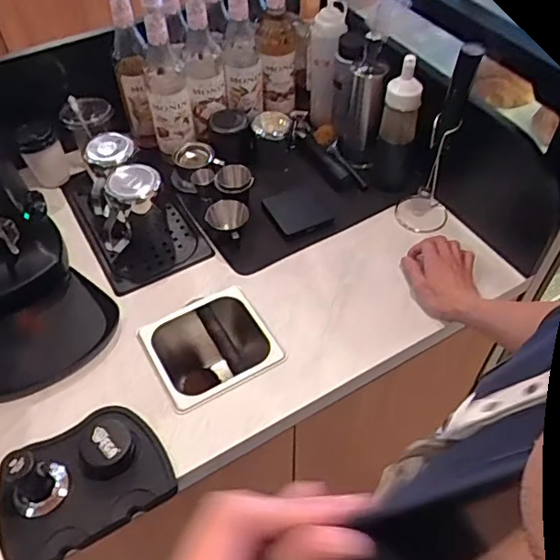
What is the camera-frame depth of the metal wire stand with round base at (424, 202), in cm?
89.0
